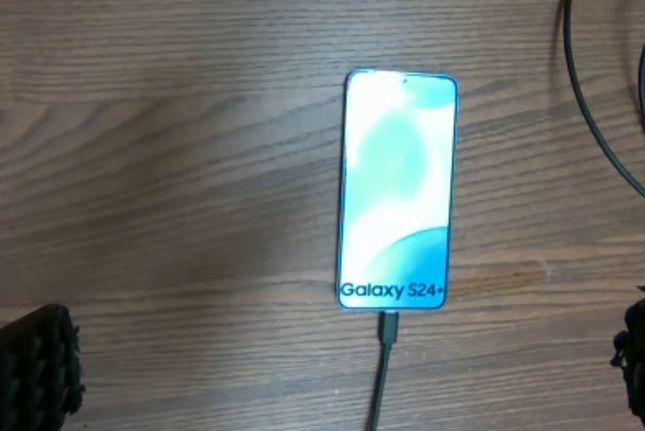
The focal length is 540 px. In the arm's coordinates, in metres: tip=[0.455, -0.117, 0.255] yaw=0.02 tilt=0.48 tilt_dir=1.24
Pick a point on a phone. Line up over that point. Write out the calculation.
Phone: pixel (403, 104)
Where the gripper would land: (266, 192)
Offset right in the image ≈ 0.088 m
Offset up in the image ≈ 0.058 m
Image right, in the arm's axes = (cos(yaw), sin(yaw)) = (cos(0.02), sin(0.02)) = (1.000, 0.020)
Image up, in the arm's axes = (-sin(yaw), cos(yaw)) = (-0.020, 1.000)
Move = offset right * image right + offset up * image up = 0.088 * (1.000, 0.020) + 0.058 * (-0.020, 1.000) = (0.087, 0.060) m
Goal = tip + move = (0.455, -0.117) + (0.087, 0.060) = (0.542, -0.057) m
Distance to move = sqrt(0.087^2 + 0.060^2) = 0.106 m
Lined up before the move (within 0.02 m)? 0.106 >= 0.02, so no
